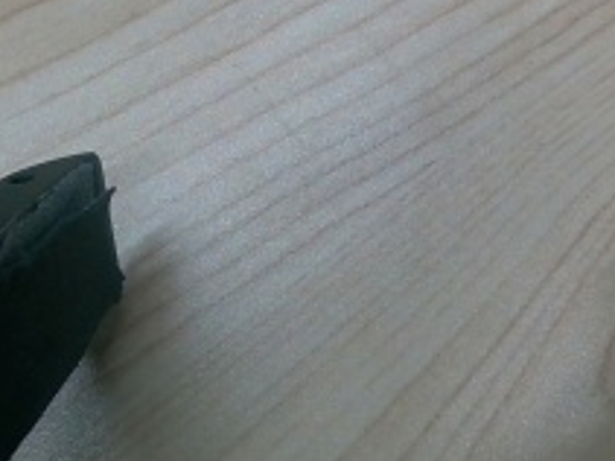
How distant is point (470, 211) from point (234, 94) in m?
0.046

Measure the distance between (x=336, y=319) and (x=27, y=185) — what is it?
4.7 cm

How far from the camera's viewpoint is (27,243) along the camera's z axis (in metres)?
0.071

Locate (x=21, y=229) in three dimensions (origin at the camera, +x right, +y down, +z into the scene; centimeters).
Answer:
(-3.0, 0.0, 7.0)

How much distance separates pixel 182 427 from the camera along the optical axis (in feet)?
0.318

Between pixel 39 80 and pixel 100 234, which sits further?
pixel 39 80

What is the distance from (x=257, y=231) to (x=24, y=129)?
4.4 centimetres

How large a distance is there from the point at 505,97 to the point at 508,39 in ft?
0.041

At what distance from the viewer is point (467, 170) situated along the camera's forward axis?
0.343 feet

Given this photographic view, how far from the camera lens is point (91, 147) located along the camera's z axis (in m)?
0.111

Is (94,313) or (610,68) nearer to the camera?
(94,313)

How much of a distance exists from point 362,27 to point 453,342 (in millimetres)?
59

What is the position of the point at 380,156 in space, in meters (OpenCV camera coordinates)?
(0.013, -0.013, 0.107)

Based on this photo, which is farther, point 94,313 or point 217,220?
point 217,220

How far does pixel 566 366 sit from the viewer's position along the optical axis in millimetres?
94

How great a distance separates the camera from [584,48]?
110 mm

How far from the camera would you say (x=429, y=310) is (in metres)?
0.099

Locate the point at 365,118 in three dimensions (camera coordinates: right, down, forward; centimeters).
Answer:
(1.0, -2.0, 10.9)

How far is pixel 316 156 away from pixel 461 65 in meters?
0.031

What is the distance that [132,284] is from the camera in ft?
0.341

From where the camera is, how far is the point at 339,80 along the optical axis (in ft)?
0.365
